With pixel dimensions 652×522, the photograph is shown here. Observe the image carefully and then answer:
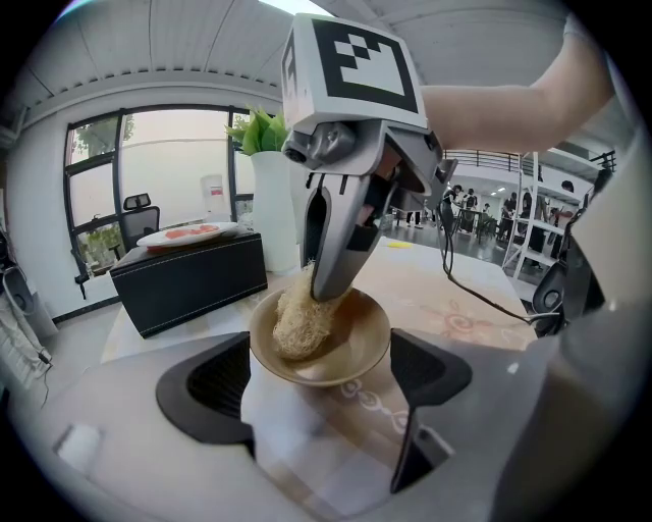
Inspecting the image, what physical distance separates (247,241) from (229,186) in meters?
2.56

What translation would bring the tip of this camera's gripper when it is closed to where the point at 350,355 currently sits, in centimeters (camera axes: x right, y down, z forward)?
(1.9, 3.9, 2.0)

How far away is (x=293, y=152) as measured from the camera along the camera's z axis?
11.5cm

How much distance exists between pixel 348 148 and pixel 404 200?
70 mm

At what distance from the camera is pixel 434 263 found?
35.2 cm

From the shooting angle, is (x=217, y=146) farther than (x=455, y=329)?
Yes

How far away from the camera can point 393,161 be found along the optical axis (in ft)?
0.32

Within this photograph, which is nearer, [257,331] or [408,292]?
[257,331]

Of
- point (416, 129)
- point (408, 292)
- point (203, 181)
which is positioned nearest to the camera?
point (416, 129)

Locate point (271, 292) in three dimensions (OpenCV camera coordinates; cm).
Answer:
(-8.4, 5.6, 24.4)

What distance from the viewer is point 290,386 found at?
10.7 centimetres

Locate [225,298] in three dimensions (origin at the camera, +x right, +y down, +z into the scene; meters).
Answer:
(-0.140, 0.058, 0.198)

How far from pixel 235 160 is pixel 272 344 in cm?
286.8

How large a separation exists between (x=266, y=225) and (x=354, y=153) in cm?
22.9

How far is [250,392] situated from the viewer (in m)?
0.10

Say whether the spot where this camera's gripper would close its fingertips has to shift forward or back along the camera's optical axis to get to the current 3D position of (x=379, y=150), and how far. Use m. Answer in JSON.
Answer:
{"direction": "back", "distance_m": 0.037}

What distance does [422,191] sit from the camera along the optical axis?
10.4 centimetres

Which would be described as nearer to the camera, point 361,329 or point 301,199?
point 361,329

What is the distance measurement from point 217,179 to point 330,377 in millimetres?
2226

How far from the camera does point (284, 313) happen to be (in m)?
0.14

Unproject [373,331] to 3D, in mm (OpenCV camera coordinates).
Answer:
(47, 67, 128)

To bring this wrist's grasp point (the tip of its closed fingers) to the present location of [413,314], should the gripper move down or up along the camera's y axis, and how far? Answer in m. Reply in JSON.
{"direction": "down", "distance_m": 0.026}

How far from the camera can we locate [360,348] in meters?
0.13

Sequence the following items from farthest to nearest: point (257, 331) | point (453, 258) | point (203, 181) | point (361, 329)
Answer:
point (203, 181) → point (453, 258) → point (361, 329) → point (257, 331)

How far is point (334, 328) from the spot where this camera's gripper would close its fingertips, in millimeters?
56

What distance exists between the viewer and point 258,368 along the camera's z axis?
0.12m

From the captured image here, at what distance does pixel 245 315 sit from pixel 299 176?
2504 millimetres
